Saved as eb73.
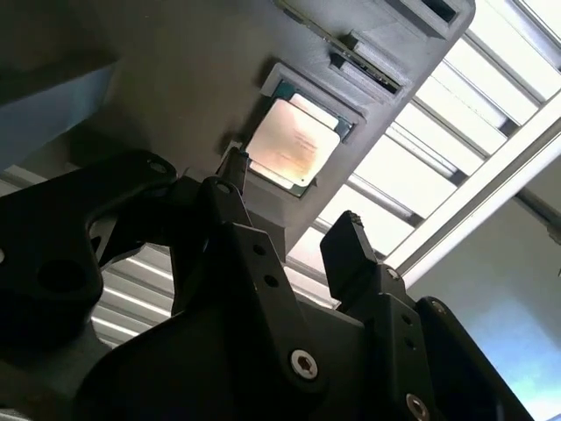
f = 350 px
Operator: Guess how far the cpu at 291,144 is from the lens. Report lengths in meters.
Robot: 0.188
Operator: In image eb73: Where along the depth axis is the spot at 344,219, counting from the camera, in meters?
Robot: 0.149
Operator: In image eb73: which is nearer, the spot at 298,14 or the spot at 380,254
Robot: spot at 298,14
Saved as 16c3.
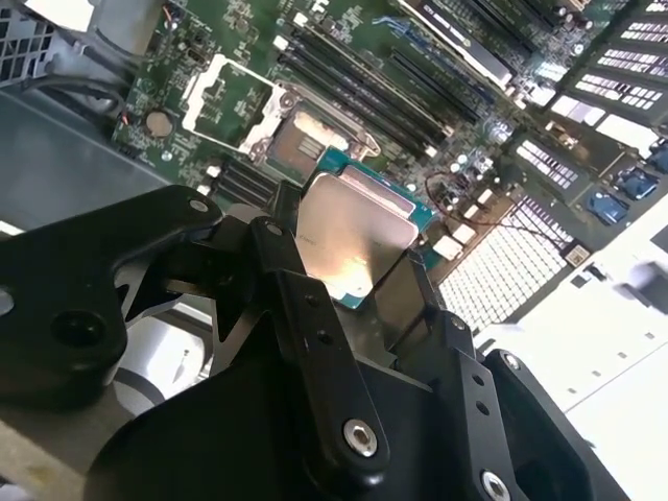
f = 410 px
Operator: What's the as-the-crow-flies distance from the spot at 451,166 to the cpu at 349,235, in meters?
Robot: 0.241
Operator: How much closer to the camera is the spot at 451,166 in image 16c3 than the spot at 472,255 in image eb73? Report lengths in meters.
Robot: 1.006
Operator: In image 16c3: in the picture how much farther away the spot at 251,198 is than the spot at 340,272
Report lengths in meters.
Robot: 0.218
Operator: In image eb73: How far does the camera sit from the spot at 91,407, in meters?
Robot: 0.051
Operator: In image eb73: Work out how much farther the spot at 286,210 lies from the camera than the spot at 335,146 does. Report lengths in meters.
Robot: 0.038
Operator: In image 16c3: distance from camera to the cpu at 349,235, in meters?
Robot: 0.144
